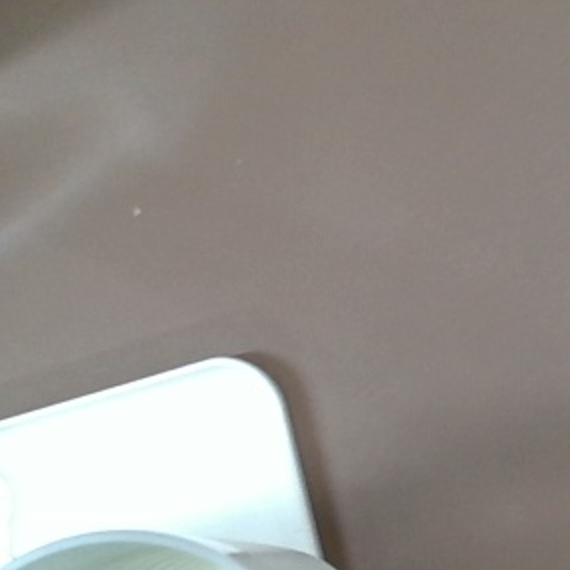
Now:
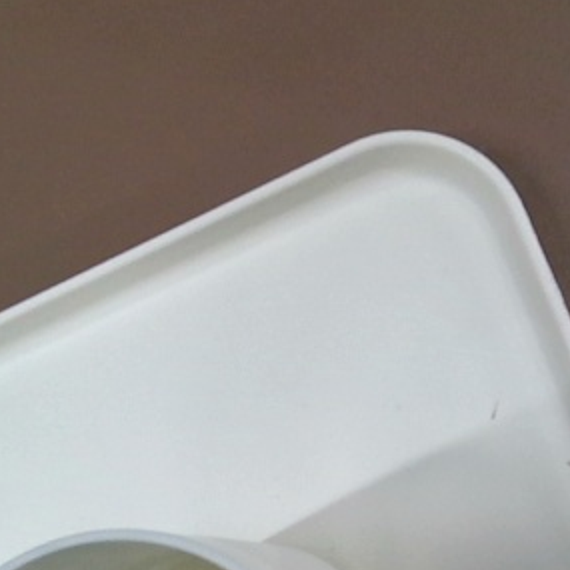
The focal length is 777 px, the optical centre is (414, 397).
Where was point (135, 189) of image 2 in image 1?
[111, 346]
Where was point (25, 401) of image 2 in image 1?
[53, 448]
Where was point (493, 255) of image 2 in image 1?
[276, 421]
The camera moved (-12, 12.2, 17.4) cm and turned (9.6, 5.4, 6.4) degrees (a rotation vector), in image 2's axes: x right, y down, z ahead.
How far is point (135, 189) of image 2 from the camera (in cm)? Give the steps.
Match in image 1: (111, 346)
Lens distortion: small
Corrected for the turn = (111, 346) rotated by (-9.6, -5.4, -6.4) degrees = (24, 517)
Shift in y = 517 - 189 = 328 px
Pixels from centre = 517 - 397 = 120 px
Depth = (focal length * move down - pixels from centre * move ahead) / shift = (777 * 12.2 - 120 * 17.4) / 328 = (9479.4 - 2088) / 328 = 7391.4 / 328 = 22.5 cm
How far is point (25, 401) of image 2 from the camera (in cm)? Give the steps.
Match in image 1: (53, 448)
Lens distortion: small
Corrected for the turn = (53, 448) rotated by (-9.6, -5.4, -6.4) degrees = (-37, 636)
Shift in y = 636 - 401 = 235 px
Pixels from centre = 636 - 397 = 239 px
Depth = (focal length * move down - pixels from centre * move ahead) / shift = (777 * 12.2 - 239 * 17.4) / 235 = (9479.4 - 4158.6) / 235 = 5320.8 / 235 = 22.6 cm
